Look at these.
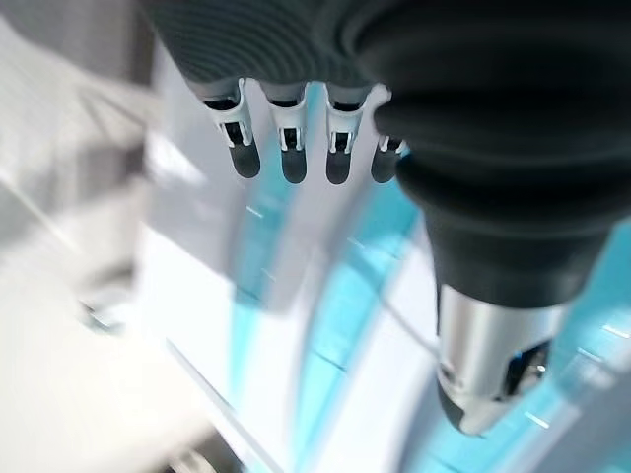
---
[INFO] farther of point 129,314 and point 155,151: point 129,314
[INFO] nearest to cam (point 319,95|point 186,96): point 319,95
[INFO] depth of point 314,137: 239 millimeters
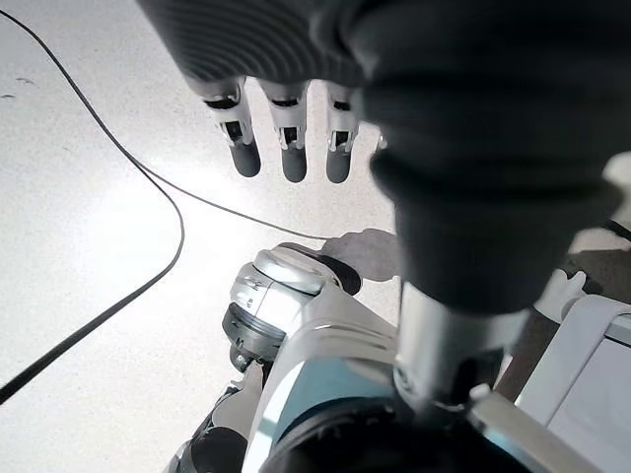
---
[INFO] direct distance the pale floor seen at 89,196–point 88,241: 91 millimeters
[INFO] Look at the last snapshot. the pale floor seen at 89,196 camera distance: 610 millimeters
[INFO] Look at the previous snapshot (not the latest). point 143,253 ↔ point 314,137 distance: 372 millimeters
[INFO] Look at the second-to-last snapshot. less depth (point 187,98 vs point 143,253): point 187,98
